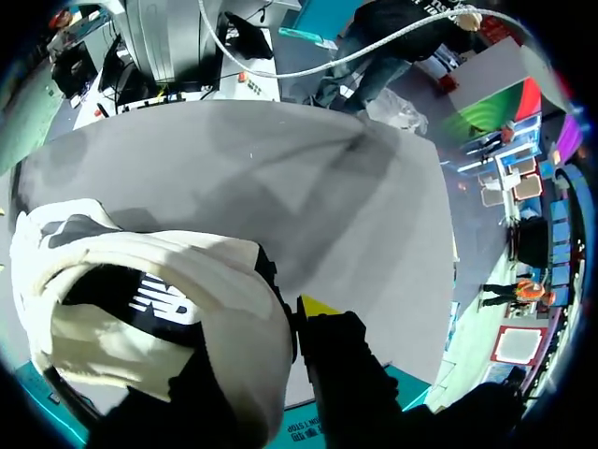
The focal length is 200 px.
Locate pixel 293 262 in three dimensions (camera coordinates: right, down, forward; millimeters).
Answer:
(3, 60, 308)

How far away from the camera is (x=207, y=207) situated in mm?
274

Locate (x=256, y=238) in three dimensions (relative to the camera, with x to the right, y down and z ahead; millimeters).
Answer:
(-53, 22, 293)

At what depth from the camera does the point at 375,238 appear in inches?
14.46

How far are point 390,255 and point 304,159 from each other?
10.29 inches

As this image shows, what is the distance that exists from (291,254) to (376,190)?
0.226 meters

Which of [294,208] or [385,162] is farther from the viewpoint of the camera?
[385,162]

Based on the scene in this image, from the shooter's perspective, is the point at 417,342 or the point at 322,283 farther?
the point at 417,342

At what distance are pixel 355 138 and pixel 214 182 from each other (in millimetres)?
300

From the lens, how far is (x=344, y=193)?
35.4 cm

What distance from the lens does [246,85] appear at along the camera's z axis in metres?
0.547

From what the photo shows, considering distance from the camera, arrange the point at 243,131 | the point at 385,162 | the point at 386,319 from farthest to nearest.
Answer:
the point at 385,162, the point at 386,319, the point at 243,131

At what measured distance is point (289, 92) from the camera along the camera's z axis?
1200 millimetres

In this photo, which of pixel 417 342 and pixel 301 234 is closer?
pixel 301 234

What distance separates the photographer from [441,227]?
18.35 inches

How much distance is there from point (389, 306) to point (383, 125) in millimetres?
436

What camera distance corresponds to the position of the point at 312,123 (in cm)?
35.2

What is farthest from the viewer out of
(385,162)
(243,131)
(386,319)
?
(385,162)

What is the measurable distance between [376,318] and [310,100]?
4.597 ft

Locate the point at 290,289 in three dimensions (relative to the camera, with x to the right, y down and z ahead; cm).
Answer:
(-0.3, 10.3, 30.0)

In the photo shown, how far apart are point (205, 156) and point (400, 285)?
0.463m

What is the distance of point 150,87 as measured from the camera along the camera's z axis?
430 millimetres

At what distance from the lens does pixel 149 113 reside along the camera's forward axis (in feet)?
0.820
